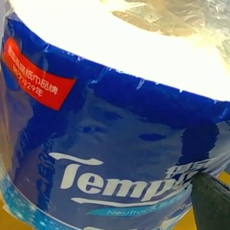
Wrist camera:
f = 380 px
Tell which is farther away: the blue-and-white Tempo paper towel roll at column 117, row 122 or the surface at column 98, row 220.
the surface at column 98, row 220
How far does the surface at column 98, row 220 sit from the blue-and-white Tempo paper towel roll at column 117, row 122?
1.9 inches
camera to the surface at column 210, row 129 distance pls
4.3 inches
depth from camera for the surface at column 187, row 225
14.5 inches
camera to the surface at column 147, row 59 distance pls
4.1 inches
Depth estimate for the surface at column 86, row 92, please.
4.0 inches
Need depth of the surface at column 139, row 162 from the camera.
4.6 inches
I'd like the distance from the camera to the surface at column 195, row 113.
4.1 inches
